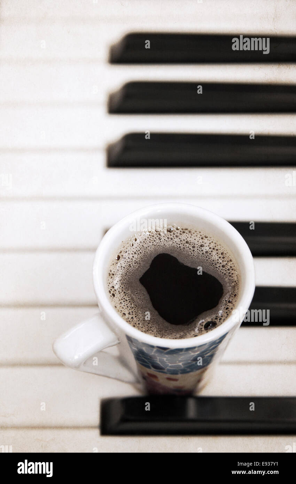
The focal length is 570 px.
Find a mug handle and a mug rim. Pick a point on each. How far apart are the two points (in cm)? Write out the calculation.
Mug handle: pixel (93, 346), depth ≈ 18.5 cm
Mug rim: pixel (168, 341), depth ≈ 17.4 cm
Gap in the image plane ≈ 2.4 cm
Depth gap = 18.5 - 17.4 = 1.1 cm
Distance = √(gap in the image plane² + depth gap²) = √(2.4² + 1.1²) = 2.6 cm
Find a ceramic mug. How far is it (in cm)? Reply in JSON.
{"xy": [140, 345], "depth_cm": 17.9}
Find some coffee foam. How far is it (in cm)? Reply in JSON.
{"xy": [187, 254], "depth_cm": 21.4}
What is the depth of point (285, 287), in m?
0.23
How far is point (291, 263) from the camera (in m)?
0.23
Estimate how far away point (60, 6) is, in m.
0.26
